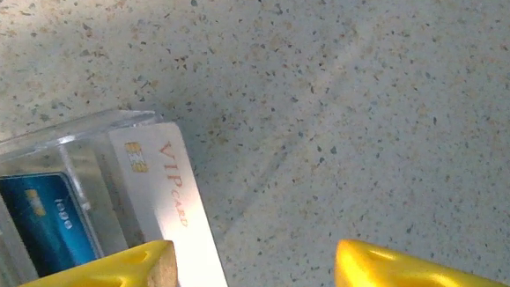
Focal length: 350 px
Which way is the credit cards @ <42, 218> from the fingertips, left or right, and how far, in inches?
left by 3.2 in

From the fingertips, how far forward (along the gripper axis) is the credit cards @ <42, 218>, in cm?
around 3.3 cm

